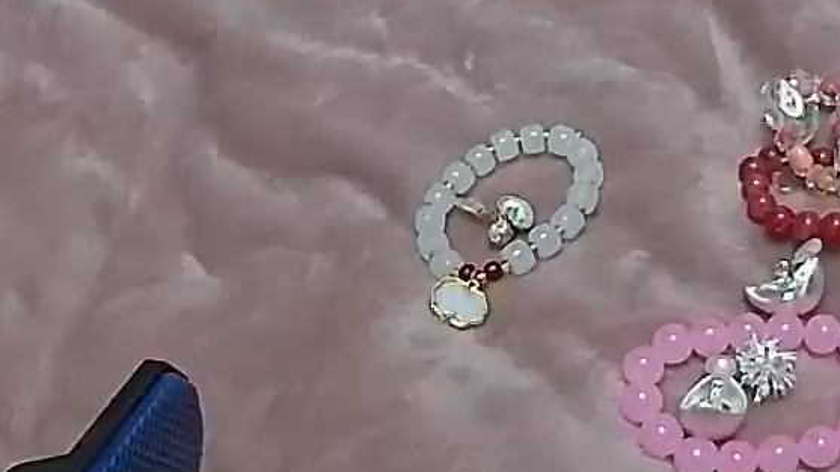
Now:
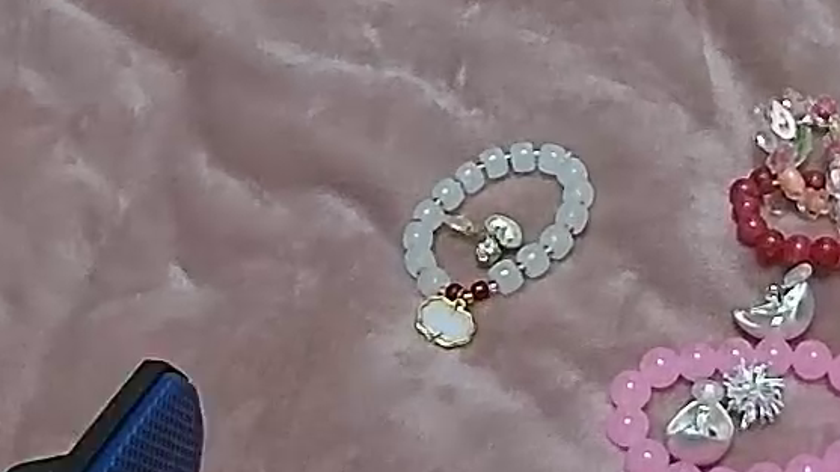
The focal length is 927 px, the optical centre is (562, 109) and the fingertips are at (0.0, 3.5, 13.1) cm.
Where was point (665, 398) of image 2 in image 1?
[678, 374]
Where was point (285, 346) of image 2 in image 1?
[299, 330]
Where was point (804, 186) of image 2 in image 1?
[812, 163]
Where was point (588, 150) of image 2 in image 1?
[597, 130]
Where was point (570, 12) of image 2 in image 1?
out of view
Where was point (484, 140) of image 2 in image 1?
[494, 124]
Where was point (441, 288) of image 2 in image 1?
[454, 269]
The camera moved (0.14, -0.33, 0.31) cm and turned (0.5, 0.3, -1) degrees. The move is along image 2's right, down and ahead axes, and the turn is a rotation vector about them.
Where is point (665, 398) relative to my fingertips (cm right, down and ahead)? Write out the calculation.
Same point in image 1: (678, 374)
Lens distortion: too large to triangulate
Depth by eye ≈ 25.5 cm
Right of the camera ≈ 3.0 cm
Down from the camera ≈ 8.3 cm
Offset = (right, down, depth) - fingertips = (3.0, 8.3, 25.5) - (0.0, 3.5, 13.1) = (3.0, 4.8, 12.4) cm
If I closed now, would that point be between the fingertips? no
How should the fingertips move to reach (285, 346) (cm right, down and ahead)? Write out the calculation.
Same point in image 1: (299, 330)
Lens distortion: too large to triangulate
Depth by eye ≈ 27.1 cm
Right of the camera ≈ -8.6 cm
Down from the camera ≈ 7.3 cm
Offset = (right, down, depth) - fingertips = (-8.6, 7.3, 27.1) - (0.0, 3.5, 13.1) = (-8.6, 3.8, 14.0) cm
If I closed now, would that point be between the fingertips? no
